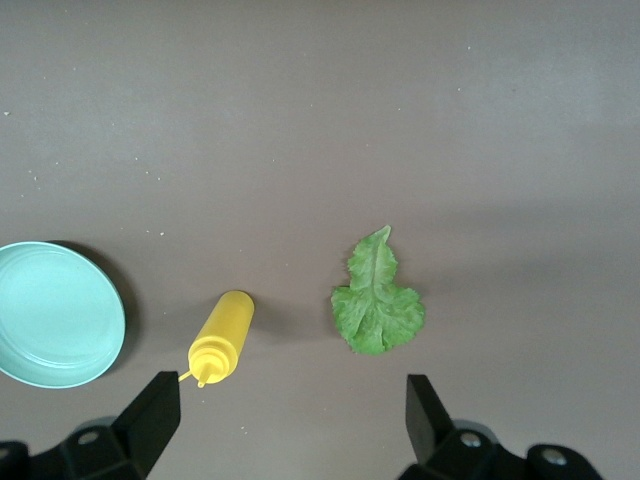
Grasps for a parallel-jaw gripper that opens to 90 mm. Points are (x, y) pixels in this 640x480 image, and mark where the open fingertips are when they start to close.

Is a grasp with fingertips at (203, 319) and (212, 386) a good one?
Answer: Yes

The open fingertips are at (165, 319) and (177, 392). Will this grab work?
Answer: No

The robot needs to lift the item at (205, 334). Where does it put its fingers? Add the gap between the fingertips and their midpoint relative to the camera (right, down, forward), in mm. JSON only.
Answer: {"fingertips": [[175, 353], [252, 353]], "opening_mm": 74, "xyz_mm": [-105, 108, 372]}

